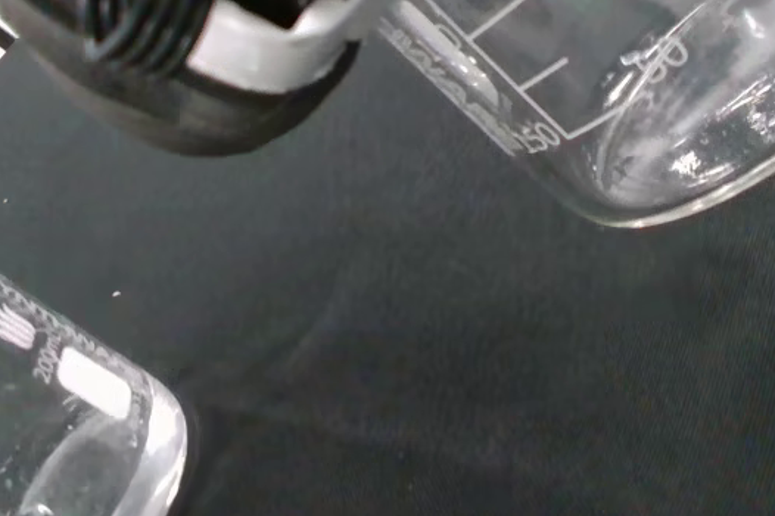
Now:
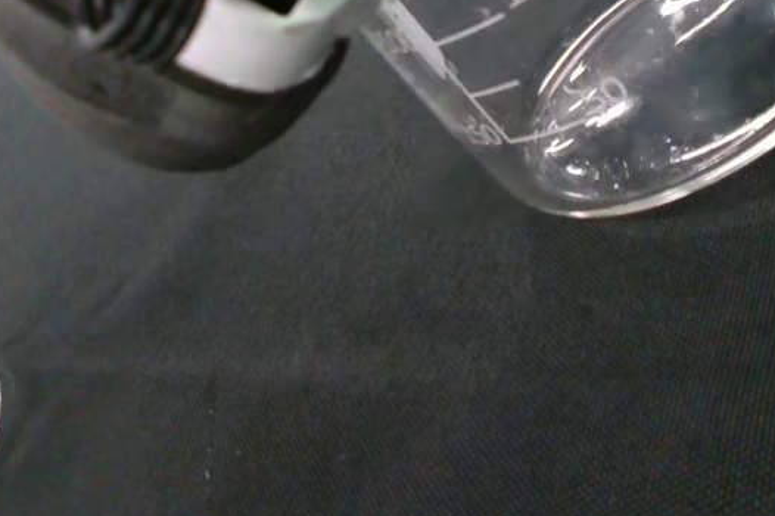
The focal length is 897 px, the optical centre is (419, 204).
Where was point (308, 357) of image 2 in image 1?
[506, 449]
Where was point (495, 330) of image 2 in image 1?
[702, 460]
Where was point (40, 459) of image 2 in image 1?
[235, 501]
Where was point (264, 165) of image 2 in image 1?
[437, 237]
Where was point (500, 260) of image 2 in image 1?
[701, 387]
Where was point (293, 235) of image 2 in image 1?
[476, 317]
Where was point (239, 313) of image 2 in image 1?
[427, 389]
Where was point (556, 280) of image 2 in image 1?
[762, 421]
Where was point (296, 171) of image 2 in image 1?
[473, 250]
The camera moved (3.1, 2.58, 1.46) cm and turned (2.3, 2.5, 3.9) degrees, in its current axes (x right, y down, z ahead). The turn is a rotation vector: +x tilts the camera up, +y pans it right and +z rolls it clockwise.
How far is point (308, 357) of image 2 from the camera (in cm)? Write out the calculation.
In image 1: (506, 449)
Lens distortion: small
With the camera's turn undone = (506, 449) rotated by (-2.3, -2.5, -3.9) degrees = (485, 482)
Parallax in x = 485 - 308 = 177 px
Pixels from centre = 485 - 419 = 66 px
Depth = (focal length · move right - pixels from centre · move ahead) / parallax = (897 · 3.1 - 66 · 1.46) / 177 = (2780.7 - 96.36) / 177 = 2684.34 / 177 = 15.2 cm
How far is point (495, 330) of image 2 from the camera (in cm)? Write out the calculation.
In image 1: (702, 460)
Lens distortion: small
With the camera's turn undone = (702, 460) rotated by (-2.3, -2.5, -3.9) degrees = (680, 477)
Parallax in x = 680 - 495 = 185 px
Pixels from centre = 680 - 419 = 261 px
Depth = (focal length · move right - pixels from centre · move ahead) / parallax = (897 · 3.1 - 261 · 1.46) / 185 = (2780.7 - 381.06) / 185 = 2399.64 / 185 = 13.0 cm
